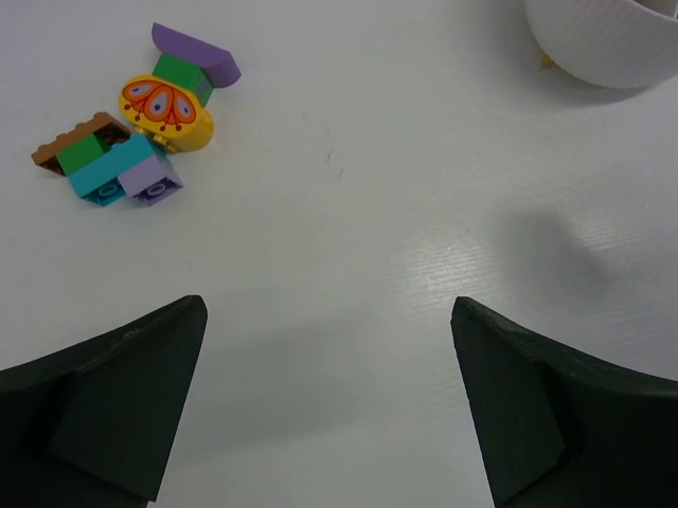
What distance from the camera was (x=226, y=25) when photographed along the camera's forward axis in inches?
13.31

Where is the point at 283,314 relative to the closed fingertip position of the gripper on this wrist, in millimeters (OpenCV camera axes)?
(-38, 26, 165)

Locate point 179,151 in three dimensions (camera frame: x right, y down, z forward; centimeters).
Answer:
(-12.9, -8.6, 32.8)

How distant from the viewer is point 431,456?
0.984 feet

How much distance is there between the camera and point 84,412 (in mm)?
82

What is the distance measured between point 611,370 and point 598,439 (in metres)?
0.02

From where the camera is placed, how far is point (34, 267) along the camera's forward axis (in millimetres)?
325

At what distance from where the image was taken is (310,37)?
0.33 m

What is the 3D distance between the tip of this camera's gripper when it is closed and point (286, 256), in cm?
17.4

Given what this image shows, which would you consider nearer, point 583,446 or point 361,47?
point 583,446

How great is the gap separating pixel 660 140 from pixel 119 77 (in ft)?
1.42

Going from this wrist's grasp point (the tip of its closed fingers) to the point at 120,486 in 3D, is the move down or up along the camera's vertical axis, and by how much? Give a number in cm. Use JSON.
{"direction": "down", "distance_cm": 3.7}

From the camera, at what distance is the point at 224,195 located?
0.33 metres

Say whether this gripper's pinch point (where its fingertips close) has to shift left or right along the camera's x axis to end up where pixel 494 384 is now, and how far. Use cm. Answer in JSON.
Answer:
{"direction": "right", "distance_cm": 4.6}

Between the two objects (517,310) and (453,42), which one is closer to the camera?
(517,310)

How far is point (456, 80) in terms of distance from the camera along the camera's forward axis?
326 mm

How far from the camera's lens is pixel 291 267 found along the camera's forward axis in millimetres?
317

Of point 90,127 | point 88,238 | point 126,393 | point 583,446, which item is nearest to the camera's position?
point 583,446

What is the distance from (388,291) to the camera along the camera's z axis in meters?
0.31

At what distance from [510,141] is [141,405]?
0.31 m

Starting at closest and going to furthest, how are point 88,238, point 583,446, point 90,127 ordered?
1. point 583,446
2. point 90,127
3. point 88,238

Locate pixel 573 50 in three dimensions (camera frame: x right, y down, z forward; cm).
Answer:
(15.8, -14.3, 27.9)

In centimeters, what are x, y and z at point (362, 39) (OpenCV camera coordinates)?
(1.7, -17.8, 33.2)

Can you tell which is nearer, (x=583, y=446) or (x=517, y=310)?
(x=583, y=446)

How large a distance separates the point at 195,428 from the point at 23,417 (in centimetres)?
26.8

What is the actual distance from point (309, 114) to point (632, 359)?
12.05 inches

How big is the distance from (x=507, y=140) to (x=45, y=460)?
333 millimetres
